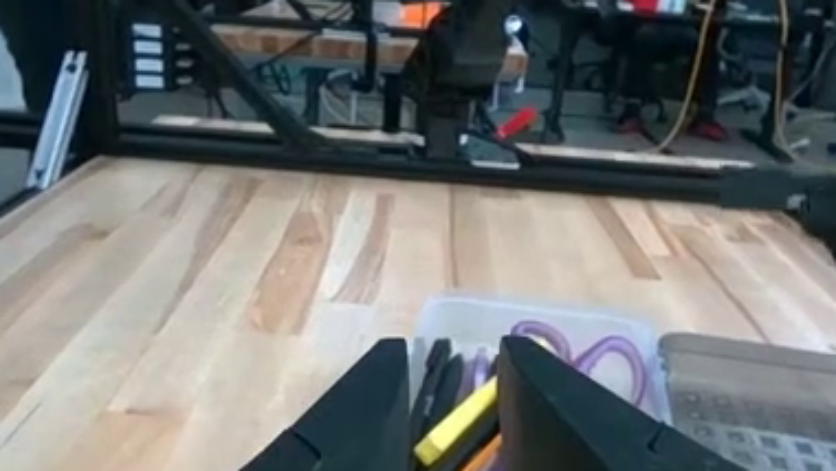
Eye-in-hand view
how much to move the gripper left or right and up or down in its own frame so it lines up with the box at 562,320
Move 81 millimetres right and 125 millimetres down.
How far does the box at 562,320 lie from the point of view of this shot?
Around 421 millimetres.
